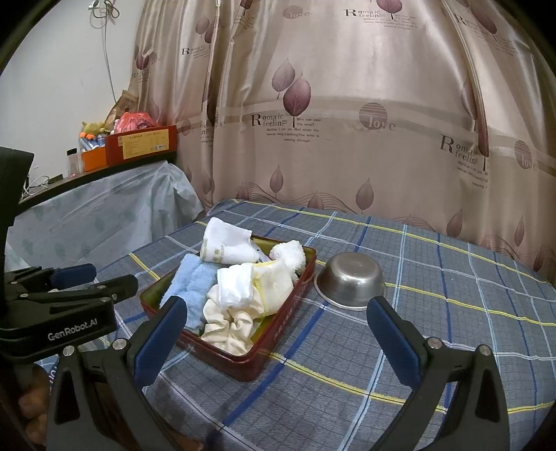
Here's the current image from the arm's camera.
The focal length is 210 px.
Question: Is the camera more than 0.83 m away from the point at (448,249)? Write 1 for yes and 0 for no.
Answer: 0

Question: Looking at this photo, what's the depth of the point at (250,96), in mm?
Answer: approximately 618 mm

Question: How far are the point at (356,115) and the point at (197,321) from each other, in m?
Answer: approximately 0.590 m

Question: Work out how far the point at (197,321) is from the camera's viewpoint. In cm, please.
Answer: approximately 24.6 cm

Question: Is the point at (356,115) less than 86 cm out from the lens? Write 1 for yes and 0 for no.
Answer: 1

